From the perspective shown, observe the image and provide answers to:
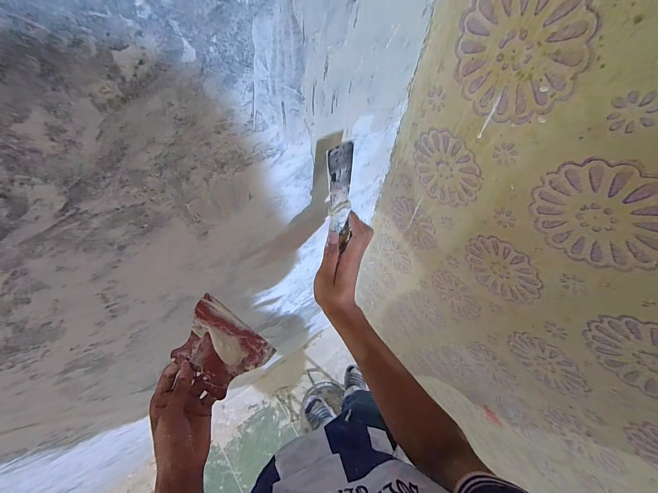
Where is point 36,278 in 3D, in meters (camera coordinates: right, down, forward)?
(-0.238, 0.026, 0.236)

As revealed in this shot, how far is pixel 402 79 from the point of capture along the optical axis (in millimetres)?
322

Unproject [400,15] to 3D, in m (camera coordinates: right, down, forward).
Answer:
(0.061, -0.197, 0.246)

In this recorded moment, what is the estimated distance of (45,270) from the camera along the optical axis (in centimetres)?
23.4

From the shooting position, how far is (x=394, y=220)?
1.900 ft

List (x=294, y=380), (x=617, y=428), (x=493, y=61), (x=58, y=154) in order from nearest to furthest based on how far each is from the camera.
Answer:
(x=58, y=154) → (x=493, y=61) → (x=617, y=428) → (x=294, y=380)

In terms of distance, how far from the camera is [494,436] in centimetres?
77.5

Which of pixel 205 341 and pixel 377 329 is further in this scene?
pixel 377 329

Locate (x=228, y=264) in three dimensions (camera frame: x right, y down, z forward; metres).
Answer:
(-0.143, 0.025, 0.414)

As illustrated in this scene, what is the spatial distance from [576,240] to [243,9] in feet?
1.09

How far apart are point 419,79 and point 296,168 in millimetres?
171

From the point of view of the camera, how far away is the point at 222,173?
0.875ft

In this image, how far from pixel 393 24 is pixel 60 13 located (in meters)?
0.23

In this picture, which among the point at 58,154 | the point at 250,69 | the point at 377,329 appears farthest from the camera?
the point at 377,329

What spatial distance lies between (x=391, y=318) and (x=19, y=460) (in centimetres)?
94.4

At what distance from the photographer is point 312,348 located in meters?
1.96

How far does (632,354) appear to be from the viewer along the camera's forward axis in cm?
29.2

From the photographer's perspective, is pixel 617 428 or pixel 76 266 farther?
pixel 617 428

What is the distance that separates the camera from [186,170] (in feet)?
0.79

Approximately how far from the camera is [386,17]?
0.786 ft

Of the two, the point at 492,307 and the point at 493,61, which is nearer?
the point at 493,61

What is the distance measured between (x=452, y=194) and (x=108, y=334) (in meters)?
0.49

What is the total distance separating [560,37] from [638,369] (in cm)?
32.7
